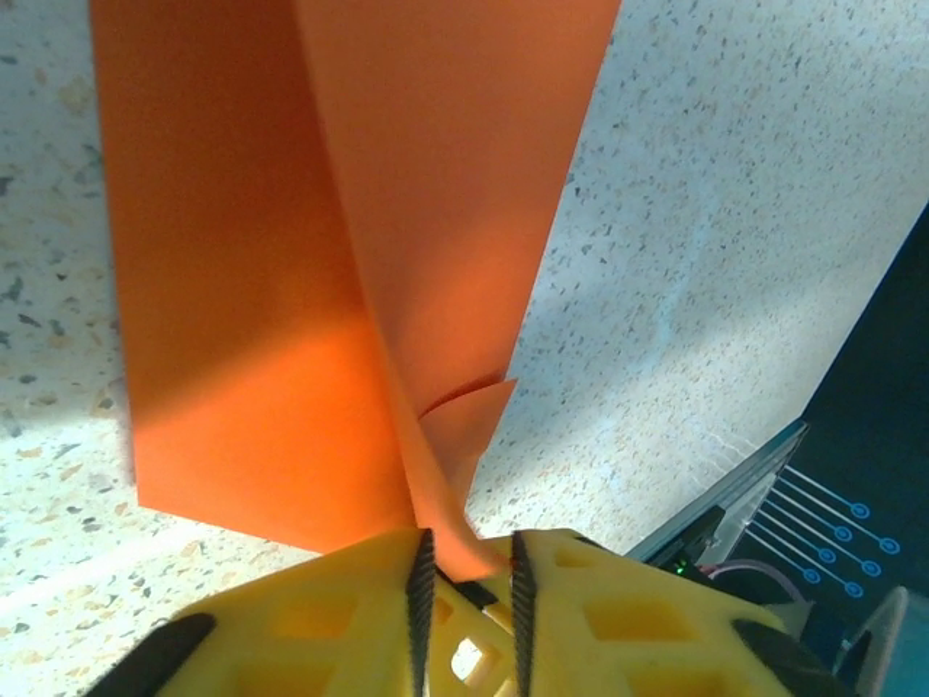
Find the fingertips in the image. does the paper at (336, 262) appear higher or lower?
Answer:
higher
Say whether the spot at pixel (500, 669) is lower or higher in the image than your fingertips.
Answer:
lower
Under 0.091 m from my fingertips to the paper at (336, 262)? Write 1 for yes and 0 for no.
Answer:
1
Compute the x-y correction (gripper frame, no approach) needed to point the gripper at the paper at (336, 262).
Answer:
left: 0.025 m, up: 0.040 m
